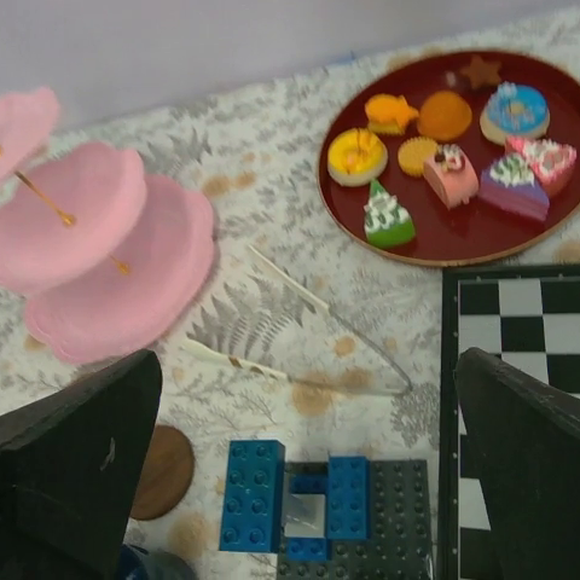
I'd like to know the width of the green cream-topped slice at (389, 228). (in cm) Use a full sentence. The real-world width of the green cream-topped slice at (389, 228) is close to 4.1 centimetres.
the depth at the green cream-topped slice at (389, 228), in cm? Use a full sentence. Seen from the camera, the green cream-topped slice at (389, 228) lies at a depth of 52.8 centimetres.
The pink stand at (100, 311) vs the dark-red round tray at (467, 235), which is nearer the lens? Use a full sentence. Looking at the pink stand at (100, 311) and the dark-red round tray at (467, 235), the camera sits closer to the dark-red round tray.
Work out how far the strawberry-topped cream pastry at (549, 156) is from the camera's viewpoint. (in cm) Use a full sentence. In this image, the depth of the strawberry-topped cream pastry at (549, 156) is roughly 50.6 centimetres.
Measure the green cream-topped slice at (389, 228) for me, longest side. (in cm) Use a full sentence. At full length, the green cream-topped slice at (389, 228) measures close to 7.5 centimetres.
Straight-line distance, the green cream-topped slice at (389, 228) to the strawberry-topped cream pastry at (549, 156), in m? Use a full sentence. A straight line from the green cream-topped slice at (389, 228) to the strawberry-topped cream pastry at (549, 156) would be 0.169 metres long.
